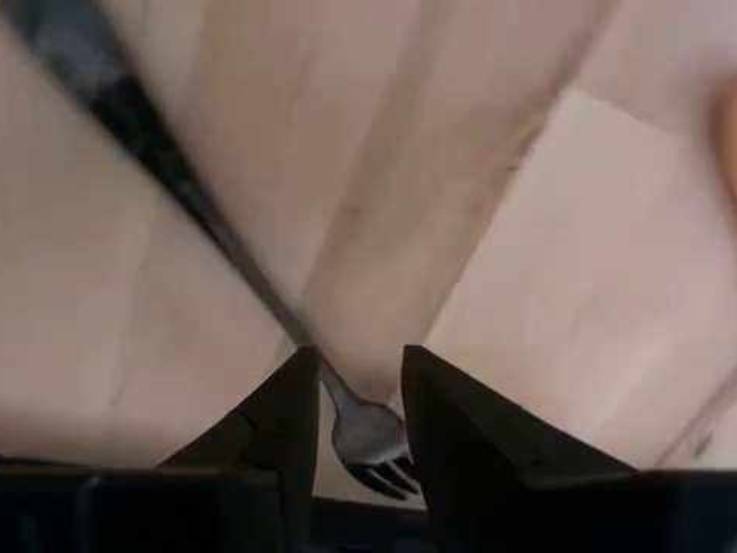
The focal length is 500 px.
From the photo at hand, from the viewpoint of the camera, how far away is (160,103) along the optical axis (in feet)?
0.358

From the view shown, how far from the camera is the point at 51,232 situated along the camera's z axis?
11.6cm

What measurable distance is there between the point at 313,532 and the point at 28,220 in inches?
5.43

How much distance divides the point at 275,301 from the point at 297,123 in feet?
0.165

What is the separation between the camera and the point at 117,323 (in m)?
0.132

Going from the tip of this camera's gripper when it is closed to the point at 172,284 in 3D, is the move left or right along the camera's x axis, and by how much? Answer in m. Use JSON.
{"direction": "left", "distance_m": 0.053}

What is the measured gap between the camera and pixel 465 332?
0.163 m

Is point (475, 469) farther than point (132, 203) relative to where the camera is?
No

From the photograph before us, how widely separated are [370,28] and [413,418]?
86 mm

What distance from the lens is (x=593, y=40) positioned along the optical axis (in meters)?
0.128

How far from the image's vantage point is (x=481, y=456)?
0.069m

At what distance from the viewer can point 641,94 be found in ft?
0.451

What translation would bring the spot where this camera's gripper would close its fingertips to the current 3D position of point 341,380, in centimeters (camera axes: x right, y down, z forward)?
(-0.9, 1.5, 5.1)

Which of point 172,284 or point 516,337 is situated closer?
point 172,284

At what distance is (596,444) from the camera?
0.207 meters

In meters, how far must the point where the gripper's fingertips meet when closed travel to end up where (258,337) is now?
0.048

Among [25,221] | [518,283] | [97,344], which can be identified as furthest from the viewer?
[518,283]

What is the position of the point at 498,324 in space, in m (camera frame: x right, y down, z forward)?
(0.041, 0.016, 0.164)

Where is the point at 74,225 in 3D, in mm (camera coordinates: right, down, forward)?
(-73, -13, 116)

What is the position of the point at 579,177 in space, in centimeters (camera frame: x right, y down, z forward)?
(5.9, -2.8, 14.5)

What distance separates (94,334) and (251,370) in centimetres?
4.6

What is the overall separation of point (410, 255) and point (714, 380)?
142 mm

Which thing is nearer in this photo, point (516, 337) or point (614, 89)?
point (614, 89)

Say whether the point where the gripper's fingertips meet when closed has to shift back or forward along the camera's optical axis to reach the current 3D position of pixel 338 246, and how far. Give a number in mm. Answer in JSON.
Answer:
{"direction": "forward", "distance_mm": 28}

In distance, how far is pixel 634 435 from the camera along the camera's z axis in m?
0.210

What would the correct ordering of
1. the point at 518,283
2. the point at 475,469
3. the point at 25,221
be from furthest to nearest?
the point at 518,283, the point at 25,221, the point at 475,469

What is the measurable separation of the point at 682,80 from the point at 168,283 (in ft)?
0.484
